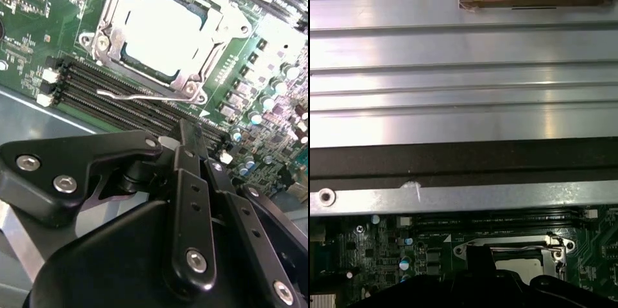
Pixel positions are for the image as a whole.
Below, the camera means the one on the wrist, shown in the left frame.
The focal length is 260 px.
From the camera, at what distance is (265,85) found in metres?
0.188

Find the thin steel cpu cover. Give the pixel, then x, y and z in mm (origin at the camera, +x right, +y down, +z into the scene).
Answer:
[105, 38], at (-33, -78, 174)

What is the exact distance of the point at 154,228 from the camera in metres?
0.077

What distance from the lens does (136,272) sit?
0.062 metres

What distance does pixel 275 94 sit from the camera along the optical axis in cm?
18.9

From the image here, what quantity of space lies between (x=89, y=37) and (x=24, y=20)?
46mm

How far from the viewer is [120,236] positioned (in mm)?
69

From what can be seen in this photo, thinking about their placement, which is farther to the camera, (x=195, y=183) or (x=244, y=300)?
(x=195, y=183)

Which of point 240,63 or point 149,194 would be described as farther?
point 240,63

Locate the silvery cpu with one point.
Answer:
(163,36)

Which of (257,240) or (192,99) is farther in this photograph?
(192,99)

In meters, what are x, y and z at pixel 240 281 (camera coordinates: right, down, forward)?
(0.025, 0.036, 0.071)

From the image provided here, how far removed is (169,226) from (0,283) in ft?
0.266

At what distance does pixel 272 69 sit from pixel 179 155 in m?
0.117

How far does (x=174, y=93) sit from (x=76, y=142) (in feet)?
0.401

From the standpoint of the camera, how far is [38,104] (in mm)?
210

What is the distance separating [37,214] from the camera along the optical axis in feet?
0.227

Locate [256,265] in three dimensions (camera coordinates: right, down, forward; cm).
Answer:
(2.8, 3.1, 6.9)

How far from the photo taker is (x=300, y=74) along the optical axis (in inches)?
7.11
